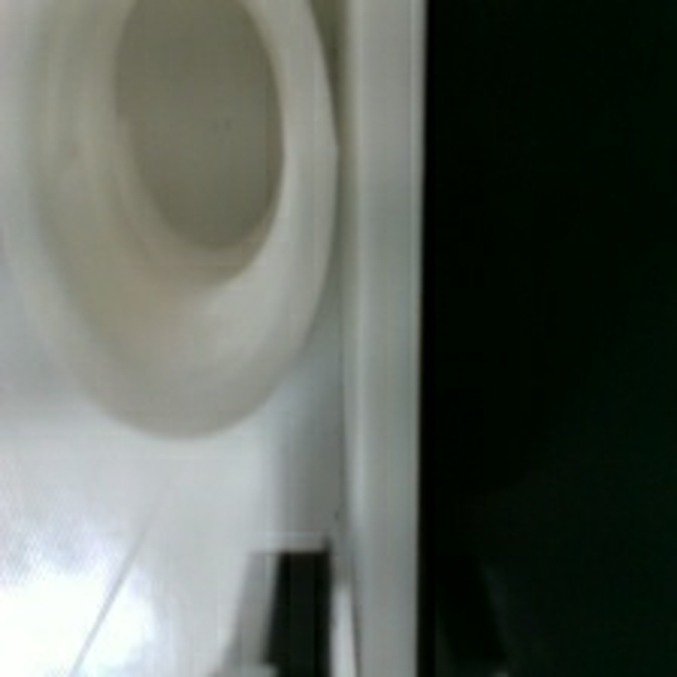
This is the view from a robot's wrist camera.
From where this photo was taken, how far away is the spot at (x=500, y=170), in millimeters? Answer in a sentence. Relative to the camera, the spot at (x=500, y=170) sits at a depth of 83 mm.
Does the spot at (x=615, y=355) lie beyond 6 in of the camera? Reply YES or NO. NO
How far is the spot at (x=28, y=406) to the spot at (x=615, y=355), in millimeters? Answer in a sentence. The Euclidean distance from the spot at (x=28, y=406) to the spot at (x=615, y=355) measures 106 mm.
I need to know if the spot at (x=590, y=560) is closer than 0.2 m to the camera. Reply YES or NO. YES
